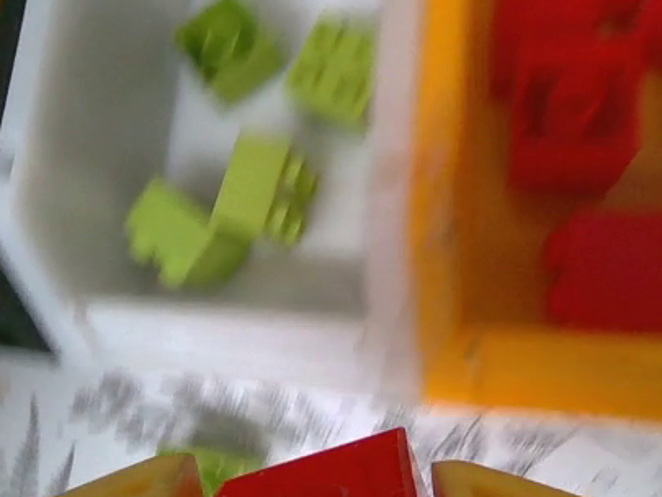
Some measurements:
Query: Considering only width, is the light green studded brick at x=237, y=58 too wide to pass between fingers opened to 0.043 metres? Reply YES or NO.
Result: NO
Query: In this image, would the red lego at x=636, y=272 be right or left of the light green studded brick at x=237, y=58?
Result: right
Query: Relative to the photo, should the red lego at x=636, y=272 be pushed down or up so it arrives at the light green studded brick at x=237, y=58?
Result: up
